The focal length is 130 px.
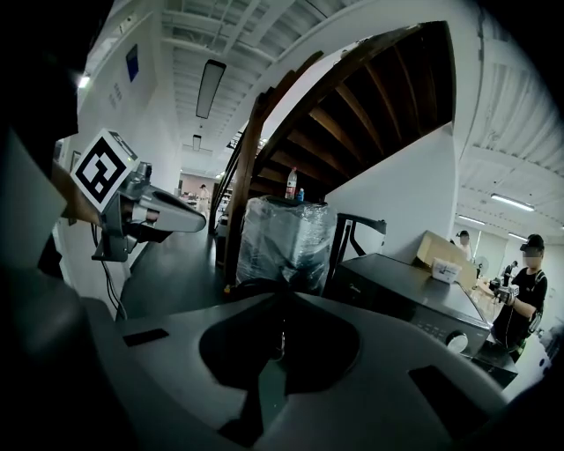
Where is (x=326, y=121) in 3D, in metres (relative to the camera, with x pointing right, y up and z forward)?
(0.358, 0.900, 0.936)

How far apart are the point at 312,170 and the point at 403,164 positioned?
1.14 meters

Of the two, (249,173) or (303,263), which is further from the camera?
(249,173)

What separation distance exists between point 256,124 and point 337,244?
1.57 m

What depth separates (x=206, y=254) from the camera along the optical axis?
206.3 cm

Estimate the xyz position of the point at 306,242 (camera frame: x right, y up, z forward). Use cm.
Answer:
(13.0, -10.0, 79.0)

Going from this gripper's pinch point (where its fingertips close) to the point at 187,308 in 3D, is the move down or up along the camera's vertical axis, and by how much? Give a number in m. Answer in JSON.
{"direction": "down", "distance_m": 0.666}

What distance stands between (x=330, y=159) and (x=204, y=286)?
78.78 inches

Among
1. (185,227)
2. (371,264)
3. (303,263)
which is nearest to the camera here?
(185,227)

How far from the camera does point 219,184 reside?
2.51 meters

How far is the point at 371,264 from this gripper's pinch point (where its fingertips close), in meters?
0.62

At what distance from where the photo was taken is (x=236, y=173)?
132.0 centimetres

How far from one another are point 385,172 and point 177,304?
2.67 metres

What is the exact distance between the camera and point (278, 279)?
2.661 feet

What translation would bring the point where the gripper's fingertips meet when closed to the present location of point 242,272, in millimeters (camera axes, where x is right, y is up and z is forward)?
(-333, -326, 917)

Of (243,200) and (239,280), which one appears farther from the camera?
(243,200)

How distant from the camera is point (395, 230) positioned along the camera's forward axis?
130.9cm

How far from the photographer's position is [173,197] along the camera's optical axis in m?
0.16

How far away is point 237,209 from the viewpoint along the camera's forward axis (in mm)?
1377

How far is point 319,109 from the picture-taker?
859 millimetres

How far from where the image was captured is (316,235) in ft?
2.69

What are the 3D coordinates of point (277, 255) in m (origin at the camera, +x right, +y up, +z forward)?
(-0.047, -0.181, 0.819)

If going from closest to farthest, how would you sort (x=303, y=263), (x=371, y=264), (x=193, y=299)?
(x=371, y=264), (x=303, y=263), (x=193, y=299)

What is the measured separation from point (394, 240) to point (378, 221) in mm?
421

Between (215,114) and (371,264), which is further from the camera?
(215,114)

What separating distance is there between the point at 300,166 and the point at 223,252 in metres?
1.49

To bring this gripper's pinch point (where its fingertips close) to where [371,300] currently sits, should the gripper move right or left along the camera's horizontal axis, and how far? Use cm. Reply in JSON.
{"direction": "right", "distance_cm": 29.4}
